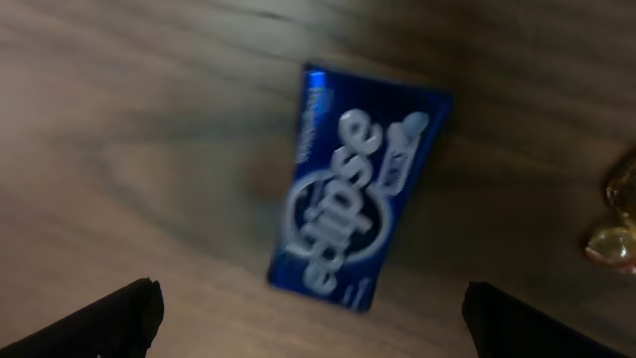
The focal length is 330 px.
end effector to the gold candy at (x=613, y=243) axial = 1.4 cm
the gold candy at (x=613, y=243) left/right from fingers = 9.8 cm to the right
